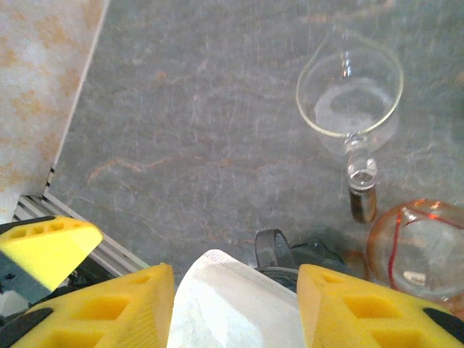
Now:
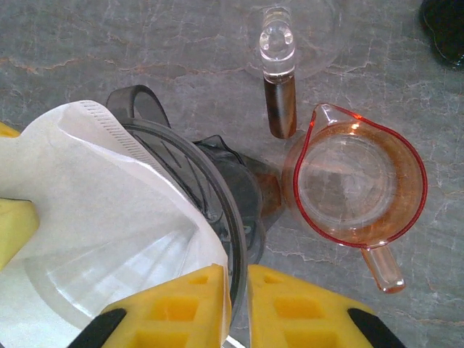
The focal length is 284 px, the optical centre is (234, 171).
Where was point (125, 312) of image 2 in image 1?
on the gripper
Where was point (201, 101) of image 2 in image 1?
[282, 186]
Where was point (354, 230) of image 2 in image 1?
[445, 299]
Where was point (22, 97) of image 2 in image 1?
[129, 190]
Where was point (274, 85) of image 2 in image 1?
[359, 196]
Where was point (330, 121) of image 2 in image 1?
[412, 219]
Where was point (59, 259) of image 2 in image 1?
out of view
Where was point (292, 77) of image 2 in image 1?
[374, 188]
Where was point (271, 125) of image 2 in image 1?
[355, 215]
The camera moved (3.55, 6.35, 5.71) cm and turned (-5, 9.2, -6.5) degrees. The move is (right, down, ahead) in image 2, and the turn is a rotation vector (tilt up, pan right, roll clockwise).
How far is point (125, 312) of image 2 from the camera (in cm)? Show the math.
In image 1: it moves with the camera, so can't triangulate
Depth ≈ 6.2 cm
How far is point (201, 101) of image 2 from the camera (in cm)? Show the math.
In image 1: (282, 186)
Lens distortion: small
Corrected for the turn = (282, 186) rotated by (5, -9.2, 6.5) degrees = (235, 164)
Shift in y = 164 - 101 = 63 px
Pixels from centre = 164 - 171 = -7 px
Depth = (focal length * move down - pixels from centre * move ahead) / shift = (284 * 6.35 - (-7) * 5.71) / 63 = (1803.4 - (-39.97)) / 63 = 1843.37 / 63 = 29.3 cm
